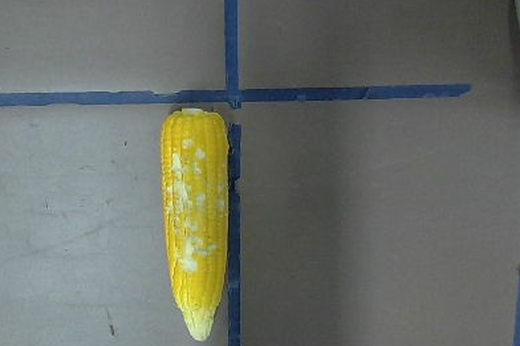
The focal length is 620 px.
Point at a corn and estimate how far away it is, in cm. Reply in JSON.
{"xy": [193, 143], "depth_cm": 43.2}
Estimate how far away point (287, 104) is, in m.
0.476
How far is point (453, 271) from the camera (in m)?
0.501
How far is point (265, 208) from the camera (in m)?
0.492
